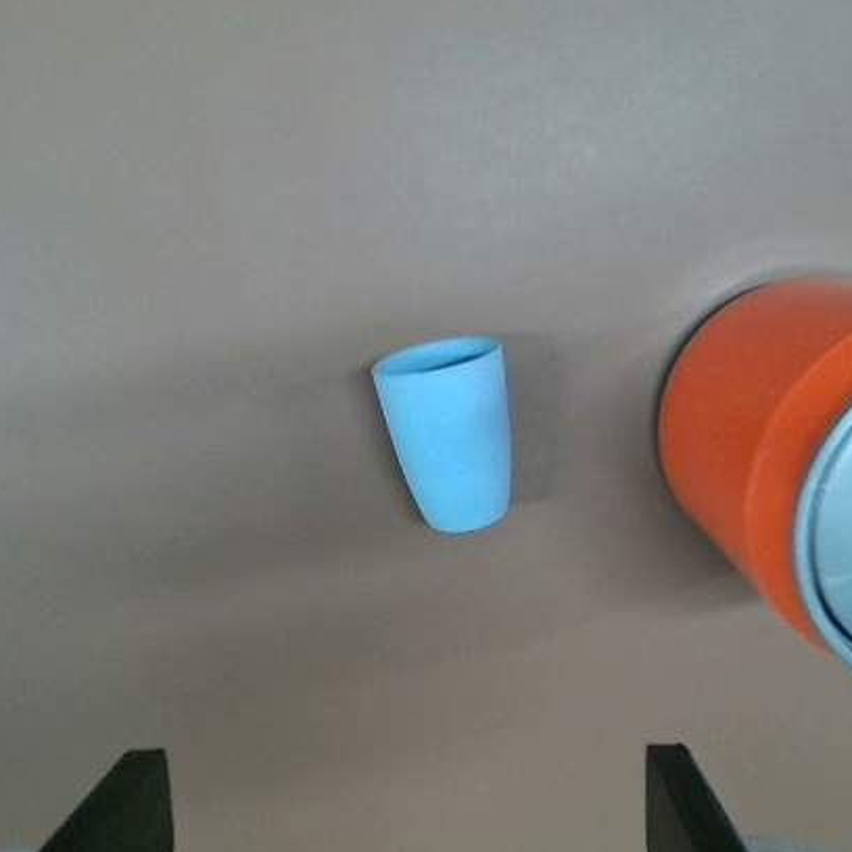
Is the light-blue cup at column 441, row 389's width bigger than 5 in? No.
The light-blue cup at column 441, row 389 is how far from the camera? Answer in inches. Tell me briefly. Close to 17.7 in.
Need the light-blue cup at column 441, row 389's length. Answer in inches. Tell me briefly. Maybe 4.7 in.
